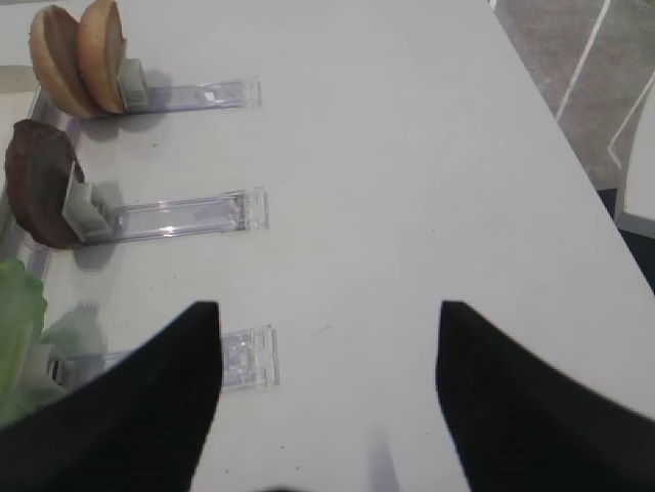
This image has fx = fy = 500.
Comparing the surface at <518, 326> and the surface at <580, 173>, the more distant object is the surface at <580, 173>.
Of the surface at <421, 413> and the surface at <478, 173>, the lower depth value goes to the surface at <421, 413>.
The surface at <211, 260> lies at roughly 37.7 cm from the camera.
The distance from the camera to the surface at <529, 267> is 37.1 cm.
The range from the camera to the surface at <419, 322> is 34.6 cm.
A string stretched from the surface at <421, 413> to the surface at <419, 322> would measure 6.1 cm.
